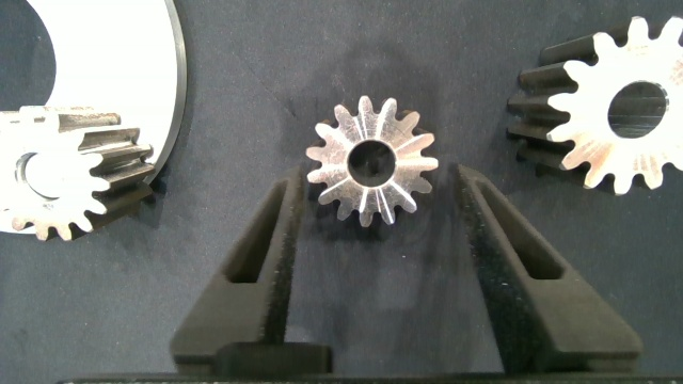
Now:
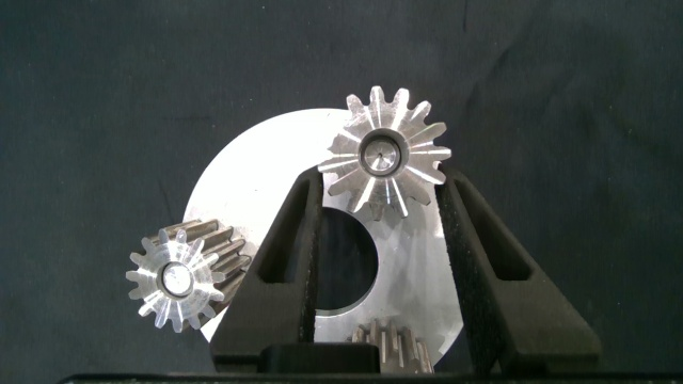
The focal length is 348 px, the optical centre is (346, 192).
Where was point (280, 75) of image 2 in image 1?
out of view
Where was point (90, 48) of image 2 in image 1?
out of view
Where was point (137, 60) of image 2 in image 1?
out of view
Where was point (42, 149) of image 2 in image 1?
out of view
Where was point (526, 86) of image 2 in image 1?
out of view
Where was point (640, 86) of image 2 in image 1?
out of view
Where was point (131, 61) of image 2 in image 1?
out of view
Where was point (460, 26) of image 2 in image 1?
out of view
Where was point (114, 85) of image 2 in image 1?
out of view
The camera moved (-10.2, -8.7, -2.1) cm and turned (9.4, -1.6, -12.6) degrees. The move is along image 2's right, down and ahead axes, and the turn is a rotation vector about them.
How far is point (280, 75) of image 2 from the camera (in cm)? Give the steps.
Same point in image 1: out of view, so can't triangulate
Depth ≈ 15.8 cm
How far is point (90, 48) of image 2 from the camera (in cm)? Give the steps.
Same point in image 1: out of view, so can't triangulate
Depth ≈ 16.8 cm
